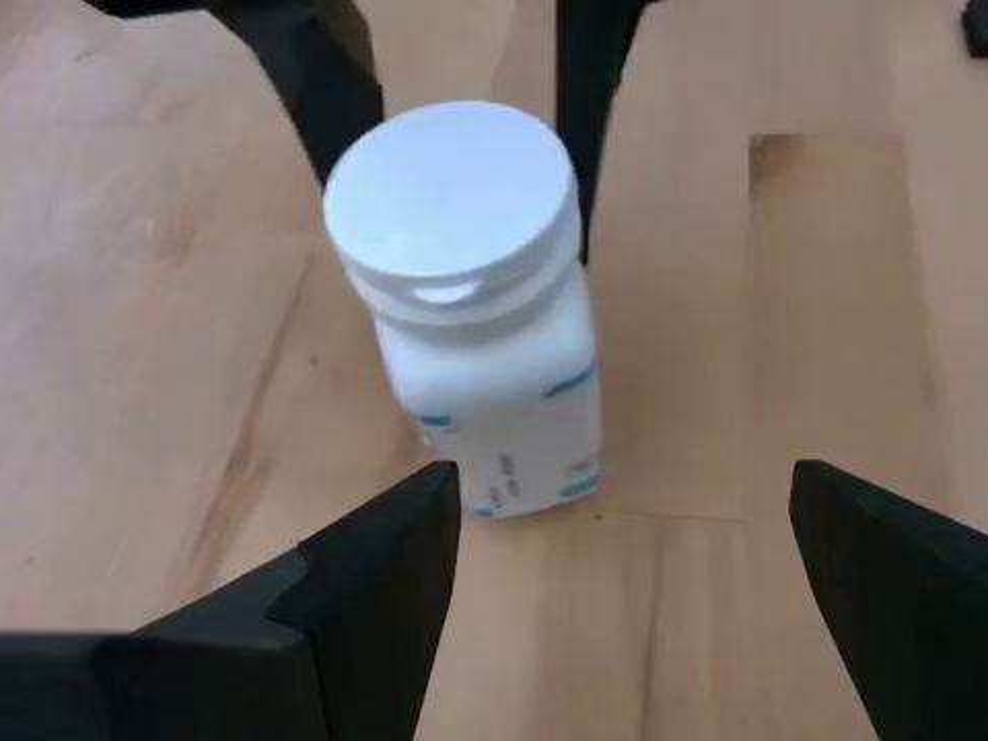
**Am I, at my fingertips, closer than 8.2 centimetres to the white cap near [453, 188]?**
Yes

